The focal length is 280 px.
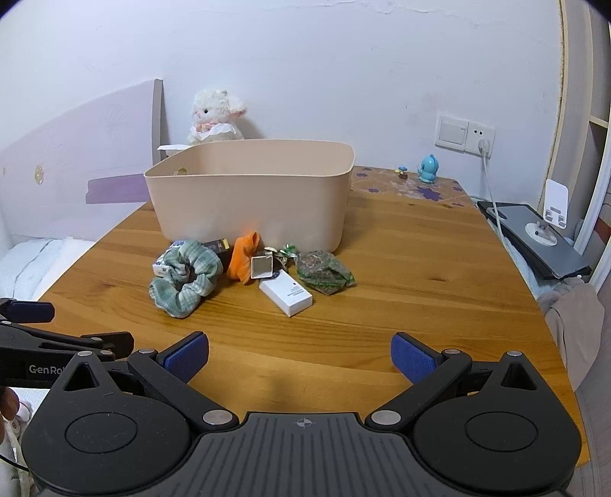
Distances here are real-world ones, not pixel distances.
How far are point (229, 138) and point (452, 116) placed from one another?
58.8cm

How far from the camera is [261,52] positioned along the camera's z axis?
1.953ft

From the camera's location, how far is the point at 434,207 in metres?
0.536

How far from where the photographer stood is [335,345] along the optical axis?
27.4 centimetres

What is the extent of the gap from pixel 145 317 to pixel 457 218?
1.823 feet

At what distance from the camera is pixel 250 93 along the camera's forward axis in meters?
0.671

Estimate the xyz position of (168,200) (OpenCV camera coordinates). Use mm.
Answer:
(-190, -94, 358)

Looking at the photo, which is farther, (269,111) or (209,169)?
(269,111)

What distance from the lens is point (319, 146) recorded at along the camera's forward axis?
47.4 centimetres

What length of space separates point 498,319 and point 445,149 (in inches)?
22.11

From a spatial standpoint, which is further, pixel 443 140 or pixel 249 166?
pixel 443 140

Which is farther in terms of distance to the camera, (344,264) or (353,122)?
(353,122)

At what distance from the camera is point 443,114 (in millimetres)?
612

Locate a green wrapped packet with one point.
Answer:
(325, 270)

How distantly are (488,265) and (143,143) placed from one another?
0.926 m

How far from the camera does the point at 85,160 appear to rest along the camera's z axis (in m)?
0.764

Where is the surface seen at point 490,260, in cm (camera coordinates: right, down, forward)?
(30.0, -1.3, 39.1)

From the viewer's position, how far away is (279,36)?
561 mm
